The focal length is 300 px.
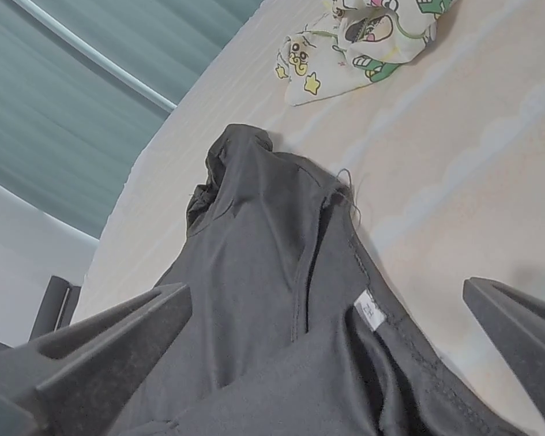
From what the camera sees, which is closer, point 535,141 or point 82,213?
point 535,141

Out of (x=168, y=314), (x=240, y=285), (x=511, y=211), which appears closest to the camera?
(x=168, y=314)

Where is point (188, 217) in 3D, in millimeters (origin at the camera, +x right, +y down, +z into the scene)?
(-111, 2, 400)

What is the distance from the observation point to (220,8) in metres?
1.263

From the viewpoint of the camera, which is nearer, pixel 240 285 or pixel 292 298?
pixel 292 298

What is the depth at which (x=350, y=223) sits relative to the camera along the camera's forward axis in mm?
185

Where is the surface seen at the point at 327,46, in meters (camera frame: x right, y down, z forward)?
(0.052, -0.169, 0.262)

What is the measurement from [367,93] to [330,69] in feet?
0.161

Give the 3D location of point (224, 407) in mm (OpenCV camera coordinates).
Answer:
(-34, 127, 194)

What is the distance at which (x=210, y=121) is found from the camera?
2.037 feet

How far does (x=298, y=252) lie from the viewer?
0.215 meters

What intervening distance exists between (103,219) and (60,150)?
0.706 meters

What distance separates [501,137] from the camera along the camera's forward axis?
0.124 m

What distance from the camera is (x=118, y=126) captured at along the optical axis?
5.686 ft

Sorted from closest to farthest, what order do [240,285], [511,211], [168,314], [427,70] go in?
[168,314] < [511,211] < [427,70] < [240,285]

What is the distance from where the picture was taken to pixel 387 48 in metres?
0.196

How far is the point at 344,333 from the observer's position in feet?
0.499

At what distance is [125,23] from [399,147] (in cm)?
168.4

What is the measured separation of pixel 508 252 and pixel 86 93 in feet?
6.614

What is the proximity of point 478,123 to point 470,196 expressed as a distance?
0.045 meters

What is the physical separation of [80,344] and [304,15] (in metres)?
0.570

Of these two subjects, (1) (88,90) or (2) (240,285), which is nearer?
(2) (240,285)

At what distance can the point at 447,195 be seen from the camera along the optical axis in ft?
0.468
